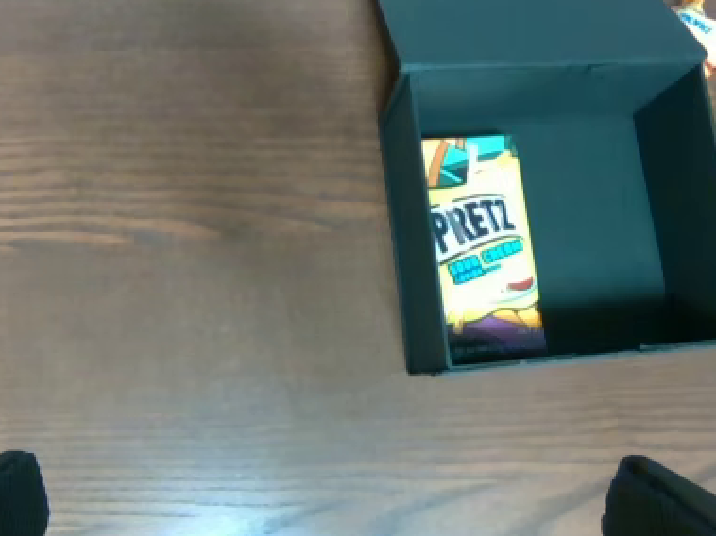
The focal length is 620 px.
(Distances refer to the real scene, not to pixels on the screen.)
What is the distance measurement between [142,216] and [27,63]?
14.0cm

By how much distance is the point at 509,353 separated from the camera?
39.9 cm

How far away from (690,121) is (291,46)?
0.28m

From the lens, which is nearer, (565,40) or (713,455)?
(565,40)

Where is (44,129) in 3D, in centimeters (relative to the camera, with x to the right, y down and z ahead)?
(-21.8, -9.7, 41.2)

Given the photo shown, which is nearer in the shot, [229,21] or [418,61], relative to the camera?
[418,61]

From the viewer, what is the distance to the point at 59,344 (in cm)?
38.8

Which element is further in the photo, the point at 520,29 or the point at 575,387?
the point at 575,387

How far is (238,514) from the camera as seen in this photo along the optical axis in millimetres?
386

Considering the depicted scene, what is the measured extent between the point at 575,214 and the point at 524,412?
0.15 metres

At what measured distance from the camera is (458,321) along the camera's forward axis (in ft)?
1.30

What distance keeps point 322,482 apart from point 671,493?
1.117 feet

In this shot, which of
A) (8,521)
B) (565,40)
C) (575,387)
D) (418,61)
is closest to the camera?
(8,521)

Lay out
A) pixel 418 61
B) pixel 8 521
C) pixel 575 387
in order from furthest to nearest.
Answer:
pixel 575 387 > pixel 418 61 > pixel 8 521

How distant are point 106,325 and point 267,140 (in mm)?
168

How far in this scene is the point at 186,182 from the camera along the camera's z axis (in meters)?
0.42

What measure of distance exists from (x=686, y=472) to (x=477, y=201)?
24.0 centimetres

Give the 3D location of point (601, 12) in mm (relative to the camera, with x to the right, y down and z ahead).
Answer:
(164, -173, 424)

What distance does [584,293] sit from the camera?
1.468ft

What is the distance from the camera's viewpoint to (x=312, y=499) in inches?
15.54

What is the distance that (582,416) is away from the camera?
0.43 metres

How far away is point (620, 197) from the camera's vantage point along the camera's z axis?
46.6 centimetres

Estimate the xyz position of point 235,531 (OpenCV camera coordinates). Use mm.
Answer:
(-79, 167, 384)
